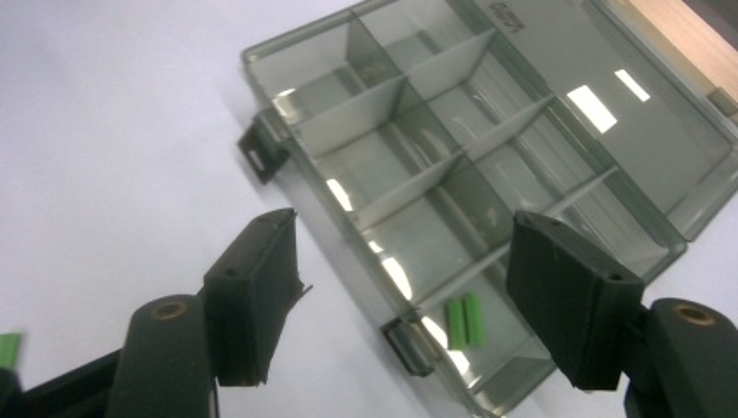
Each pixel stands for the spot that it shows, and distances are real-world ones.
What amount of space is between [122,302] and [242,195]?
7.4 cm

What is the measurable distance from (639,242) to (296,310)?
0.626ft

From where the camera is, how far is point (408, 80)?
0.185 m

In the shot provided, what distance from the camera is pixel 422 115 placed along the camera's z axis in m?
0.190

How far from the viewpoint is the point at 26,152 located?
0.630 feet

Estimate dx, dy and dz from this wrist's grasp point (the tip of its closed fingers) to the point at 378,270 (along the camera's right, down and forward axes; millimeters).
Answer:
(-5, 19, 44)

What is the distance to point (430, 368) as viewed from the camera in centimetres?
15.1

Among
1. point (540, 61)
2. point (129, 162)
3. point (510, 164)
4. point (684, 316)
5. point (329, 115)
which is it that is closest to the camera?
point (684, 316)

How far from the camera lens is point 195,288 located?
18.1 cm

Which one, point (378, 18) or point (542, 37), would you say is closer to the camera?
point (378, 18)

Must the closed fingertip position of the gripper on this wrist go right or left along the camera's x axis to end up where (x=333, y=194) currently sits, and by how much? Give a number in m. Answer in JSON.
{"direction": "left", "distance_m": 0.024}

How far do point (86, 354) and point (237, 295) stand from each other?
0.151 m

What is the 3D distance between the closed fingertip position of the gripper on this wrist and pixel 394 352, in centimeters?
9.4

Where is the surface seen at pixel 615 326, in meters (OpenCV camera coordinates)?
(0.045, 0.022, 0.069)

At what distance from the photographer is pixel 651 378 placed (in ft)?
0.199

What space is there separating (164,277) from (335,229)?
85mm

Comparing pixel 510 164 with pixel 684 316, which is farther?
pixel 510 164

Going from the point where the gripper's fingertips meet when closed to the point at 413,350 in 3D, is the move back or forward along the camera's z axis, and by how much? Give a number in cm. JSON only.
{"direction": "forward", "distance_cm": 4.5}

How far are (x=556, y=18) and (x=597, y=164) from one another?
130mm

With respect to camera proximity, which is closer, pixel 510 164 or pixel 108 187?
pixel 108 187

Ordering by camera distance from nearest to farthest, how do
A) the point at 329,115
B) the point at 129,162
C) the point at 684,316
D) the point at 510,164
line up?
1. the point at 684,316
2. the point at 329,115
3. the point at 129,162
4. the point at 510,164

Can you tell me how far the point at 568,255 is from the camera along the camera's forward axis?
77mm

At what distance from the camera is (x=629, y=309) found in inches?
2.67

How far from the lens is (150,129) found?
20.4 cm

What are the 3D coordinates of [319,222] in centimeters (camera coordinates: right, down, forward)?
(-2.6, 0.7, 19.9)

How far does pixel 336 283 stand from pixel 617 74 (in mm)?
231

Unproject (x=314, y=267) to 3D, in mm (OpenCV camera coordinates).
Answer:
(-27, 30, 191)
